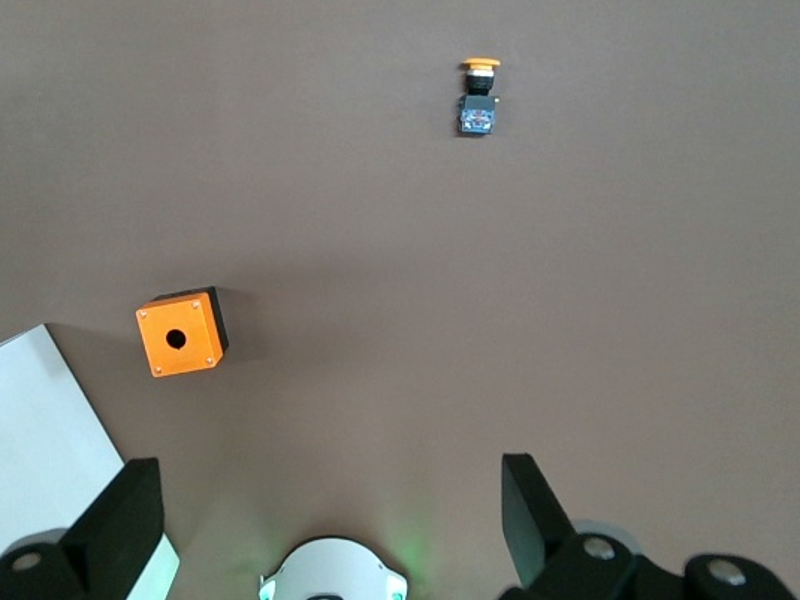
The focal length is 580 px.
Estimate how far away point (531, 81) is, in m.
0.631
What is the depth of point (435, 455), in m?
0.712
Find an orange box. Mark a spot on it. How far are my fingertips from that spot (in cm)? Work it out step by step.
Where the fingertips would meet: at (331, 466), depth ≈ 16.4 cm
Orange box: at (181, 323), depth ≈ 61.8 cm
Forward = object depth - fingertip depth = 61.8 - 16.4 = 45.4 cm
Right of the fingertips ≈ -19.0 cm
Down from the fingertips ≈ 1.4 cm
Total distance = √(forward² + right² + down²) = √(45.4² + (-19.0)² + 1.4²) = 49.2 cm
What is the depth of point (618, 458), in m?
0.712
